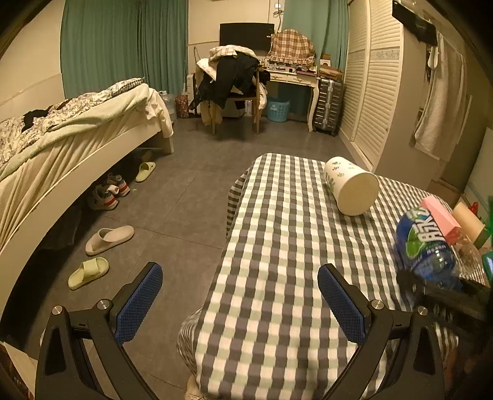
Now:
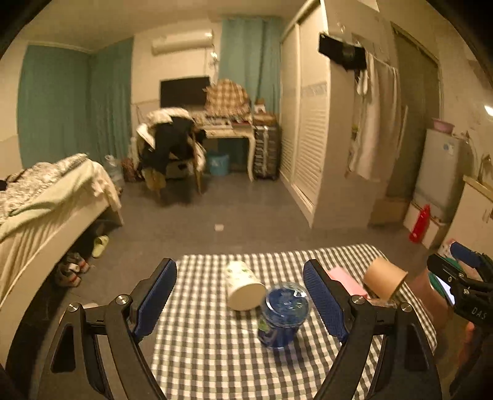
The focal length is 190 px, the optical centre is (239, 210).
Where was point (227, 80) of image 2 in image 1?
[293, 30]
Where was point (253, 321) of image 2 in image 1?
[360, 229]
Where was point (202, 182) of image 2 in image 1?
[260, 122]
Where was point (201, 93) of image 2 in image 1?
[264, 39]
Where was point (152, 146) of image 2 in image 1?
[213, 78]
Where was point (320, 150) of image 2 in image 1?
[388, 111]
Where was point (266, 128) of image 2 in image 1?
[331, 81]
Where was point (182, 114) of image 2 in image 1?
[248, 52]
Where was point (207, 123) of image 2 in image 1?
[270, 67]
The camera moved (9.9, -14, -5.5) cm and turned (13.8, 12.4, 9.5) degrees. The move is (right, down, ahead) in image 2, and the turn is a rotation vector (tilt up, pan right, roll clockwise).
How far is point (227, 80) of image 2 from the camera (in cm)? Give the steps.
In image 1: (293, 30)
Lens distortion: too large to triangulate
Estimated depth ≈ 217.5 cm
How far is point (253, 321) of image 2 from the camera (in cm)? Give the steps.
In image 1: (360, 229)
Lens distortion: too large to triangulate
Estimated depth ≈ 30.2 cm
